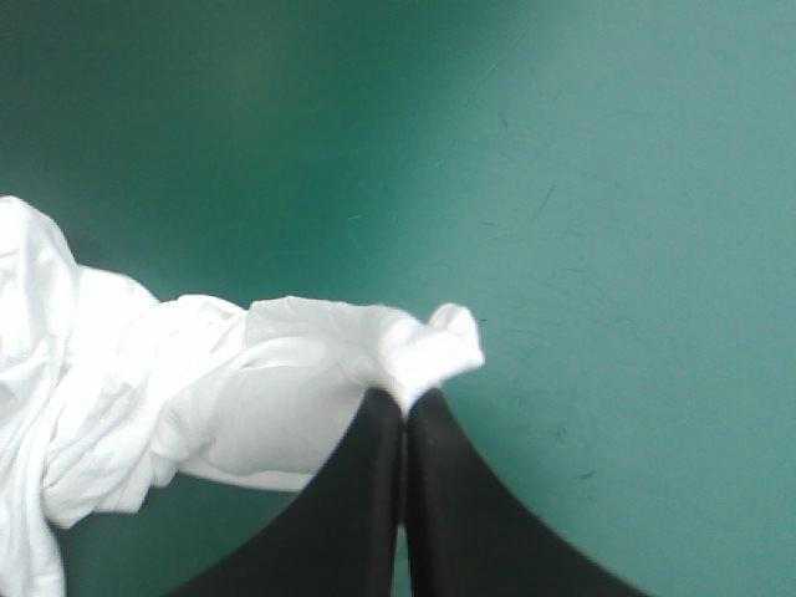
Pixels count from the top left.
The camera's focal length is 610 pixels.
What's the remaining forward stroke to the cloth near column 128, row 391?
0.156 m
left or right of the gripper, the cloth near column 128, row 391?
left
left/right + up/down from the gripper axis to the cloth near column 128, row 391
left: 0.131 m / down: 0.088 m
